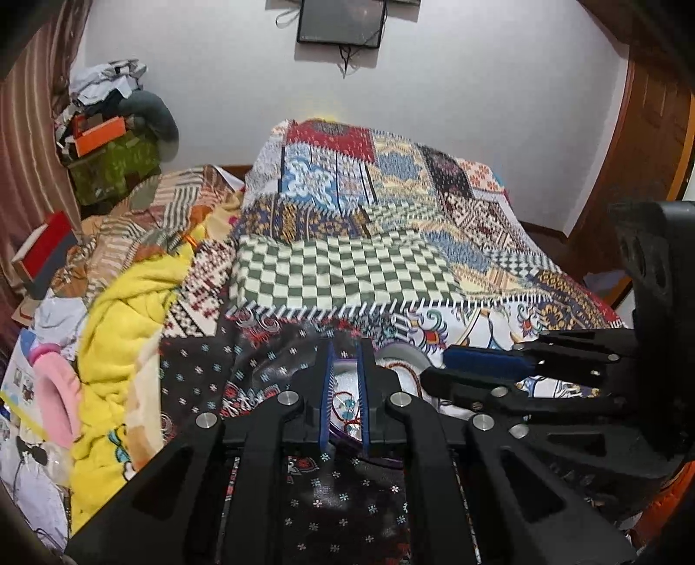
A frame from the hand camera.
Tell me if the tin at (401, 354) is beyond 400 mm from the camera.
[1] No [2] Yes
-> 1
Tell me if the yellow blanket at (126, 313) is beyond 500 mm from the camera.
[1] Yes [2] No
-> 2
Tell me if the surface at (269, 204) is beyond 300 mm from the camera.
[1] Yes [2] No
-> 1
